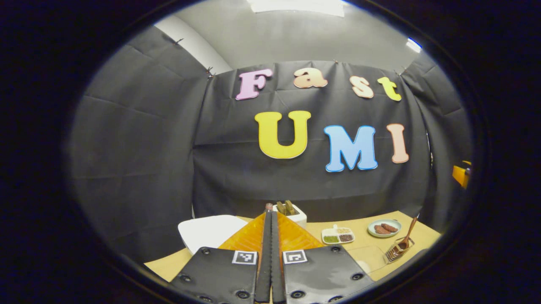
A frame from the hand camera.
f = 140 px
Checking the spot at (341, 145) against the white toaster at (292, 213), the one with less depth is the white toaster at (292, 213).
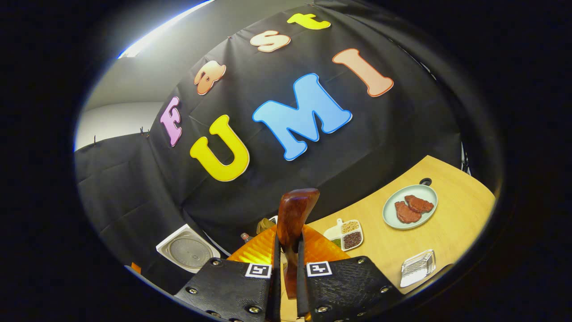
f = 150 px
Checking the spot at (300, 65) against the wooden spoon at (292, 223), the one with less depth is the wooden spoon at (292, 223).
